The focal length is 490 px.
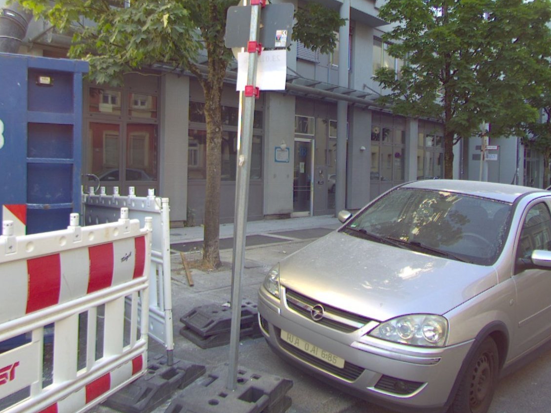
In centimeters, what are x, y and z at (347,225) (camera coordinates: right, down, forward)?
(63, 16, 444)

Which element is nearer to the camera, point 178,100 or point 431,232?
point 431,232

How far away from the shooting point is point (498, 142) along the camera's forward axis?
1151 inches

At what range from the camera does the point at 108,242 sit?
874cm

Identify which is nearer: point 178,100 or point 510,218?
point 510,218

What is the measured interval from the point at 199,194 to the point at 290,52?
9.34 m

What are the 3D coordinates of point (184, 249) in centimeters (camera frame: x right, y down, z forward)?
(-153, 70, 815)

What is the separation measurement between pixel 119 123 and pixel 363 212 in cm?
709

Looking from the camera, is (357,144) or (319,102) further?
(357,144)

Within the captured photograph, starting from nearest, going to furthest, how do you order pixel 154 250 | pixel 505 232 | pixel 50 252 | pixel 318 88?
pixel 505 232 < pixel 50 252 < pixel 154 250 < pixel 318 88

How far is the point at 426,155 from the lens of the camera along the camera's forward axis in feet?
66.6

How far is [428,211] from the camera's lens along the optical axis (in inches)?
166

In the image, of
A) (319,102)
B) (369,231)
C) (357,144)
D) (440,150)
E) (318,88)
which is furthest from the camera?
(440,150)

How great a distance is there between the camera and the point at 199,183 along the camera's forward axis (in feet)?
38.5

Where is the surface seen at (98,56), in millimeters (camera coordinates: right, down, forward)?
(-2038, -1655, 5389)

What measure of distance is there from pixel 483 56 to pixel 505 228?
384 inches

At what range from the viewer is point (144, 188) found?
420 inches

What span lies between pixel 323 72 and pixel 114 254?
976cm

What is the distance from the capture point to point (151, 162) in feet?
35.2

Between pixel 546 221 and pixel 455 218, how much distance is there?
2.63 feet

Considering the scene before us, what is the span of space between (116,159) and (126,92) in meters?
1.39

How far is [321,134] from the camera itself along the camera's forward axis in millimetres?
18205

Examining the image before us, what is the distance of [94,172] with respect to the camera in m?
9.72
